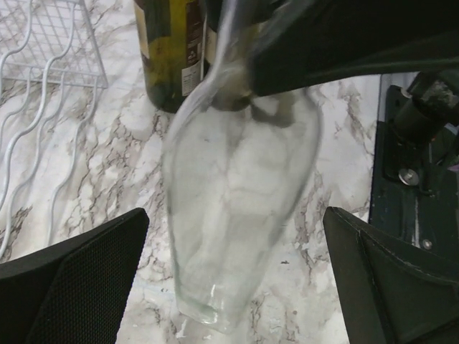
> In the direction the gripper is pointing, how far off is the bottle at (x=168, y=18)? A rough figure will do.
24 cm
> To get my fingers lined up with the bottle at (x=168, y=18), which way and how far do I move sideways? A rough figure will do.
left 7 cm
